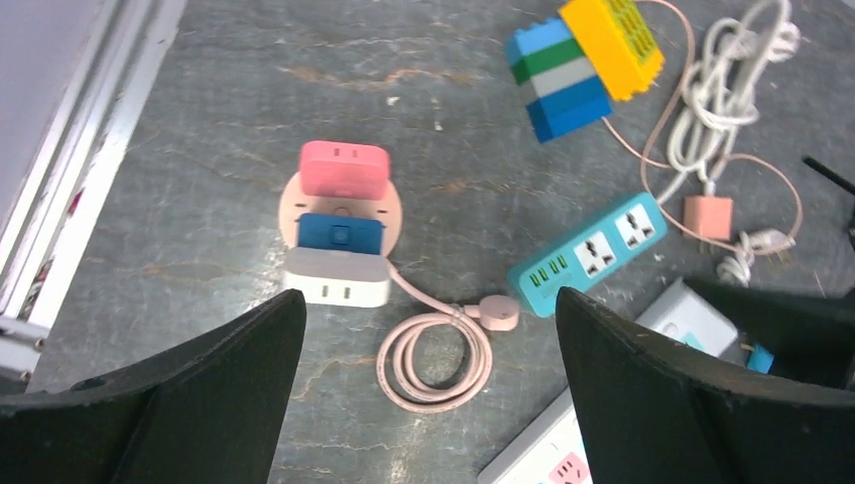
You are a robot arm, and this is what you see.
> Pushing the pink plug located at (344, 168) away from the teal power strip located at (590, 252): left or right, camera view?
left
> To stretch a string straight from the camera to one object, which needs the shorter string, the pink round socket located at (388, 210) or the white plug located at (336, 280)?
the white plug
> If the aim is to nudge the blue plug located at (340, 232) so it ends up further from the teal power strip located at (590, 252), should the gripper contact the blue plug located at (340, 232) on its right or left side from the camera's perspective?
right
